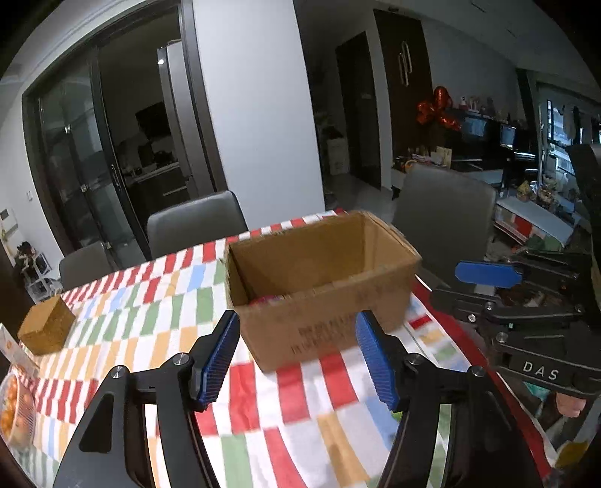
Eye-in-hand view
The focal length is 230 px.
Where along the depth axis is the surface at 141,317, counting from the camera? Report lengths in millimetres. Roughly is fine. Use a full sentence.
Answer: The surface at 141,317 appears at a camera distance of 437 millimetres.
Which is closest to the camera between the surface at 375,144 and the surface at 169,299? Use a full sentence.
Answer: Weighing the surface at 375,144 against the surface at 169,299 for camera distance, the nearer is the surface at 169,299.
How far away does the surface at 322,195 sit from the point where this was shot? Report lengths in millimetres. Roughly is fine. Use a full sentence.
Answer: The photo places the surface at 322,195 at a depth of 1508 millimetres.
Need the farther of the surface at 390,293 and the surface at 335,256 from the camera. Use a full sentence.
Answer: Of the surface at 390,293 and the surface at 335,256, the one with the larger depth is the surface at 335,256.
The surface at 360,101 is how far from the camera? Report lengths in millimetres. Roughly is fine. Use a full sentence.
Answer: Along the camera's viewing axis, the surface at 360,101 is 2519 millimetres out.
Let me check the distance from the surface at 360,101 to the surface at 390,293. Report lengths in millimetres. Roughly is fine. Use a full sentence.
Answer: The surface at 360,101 and the surface at 390,293 sit about 3171 millimetres from each other.
